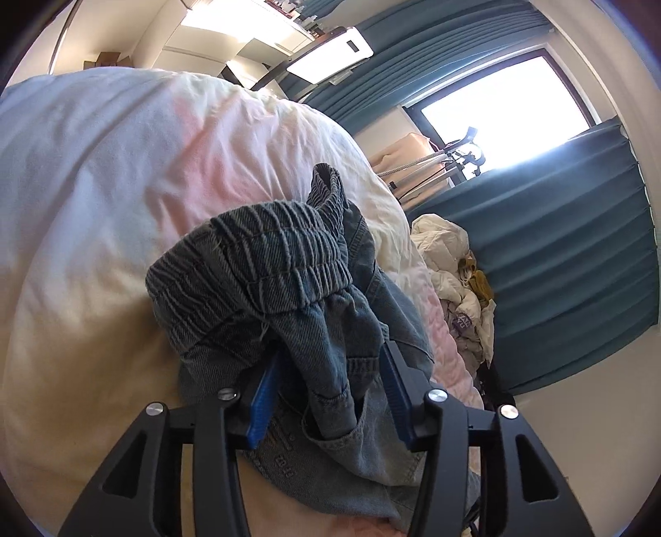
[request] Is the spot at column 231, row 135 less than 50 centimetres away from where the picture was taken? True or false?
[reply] true
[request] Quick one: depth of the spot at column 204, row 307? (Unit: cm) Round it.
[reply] 11
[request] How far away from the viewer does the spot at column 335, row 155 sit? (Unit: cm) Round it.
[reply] 42
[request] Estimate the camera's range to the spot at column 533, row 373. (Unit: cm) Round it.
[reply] 142
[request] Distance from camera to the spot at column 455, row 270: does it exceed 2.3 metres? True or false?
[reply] false
